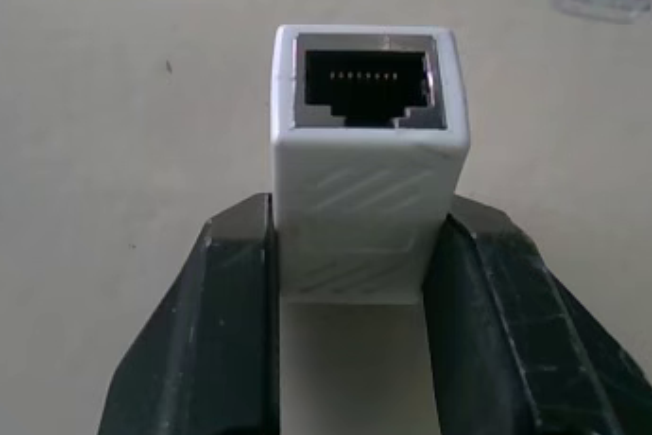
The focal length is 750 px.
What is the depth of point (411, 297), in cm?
9.7
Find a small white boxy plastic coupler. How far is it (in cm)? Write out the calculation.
Pixel: (363, 156)
Edge pixels: (274, 164), (462, 164)
Span in the image = 462 - 274 = 188 px
Actual span: about 2.0 cm
Depth = focal length * actual span / span in the image = 750 * 2.0 / 188 = 8.0 cm
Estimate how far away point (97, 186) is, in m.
0.111
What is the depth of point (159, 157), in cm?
11.3
